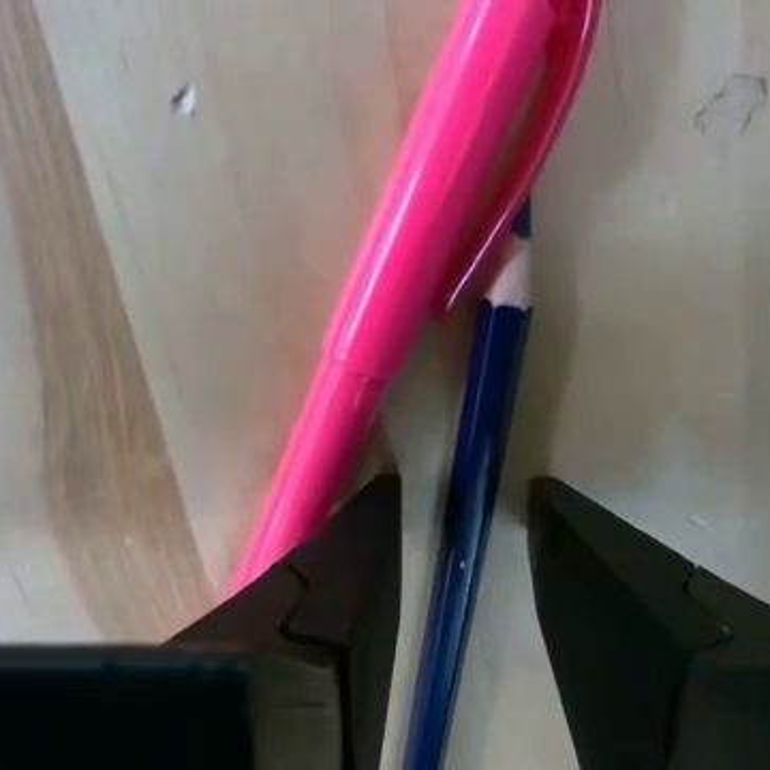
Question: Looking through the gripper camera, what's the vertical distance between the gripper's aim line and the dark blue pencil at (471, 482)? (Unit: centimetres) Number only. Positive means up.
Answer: +0.8

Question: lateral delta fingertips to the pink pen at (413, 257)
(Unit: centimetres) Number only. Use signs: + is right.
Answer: -1.0

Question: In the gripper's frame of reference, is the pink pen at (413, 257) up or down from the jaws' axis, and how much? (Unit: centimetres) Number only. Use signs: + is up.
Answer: +4.1

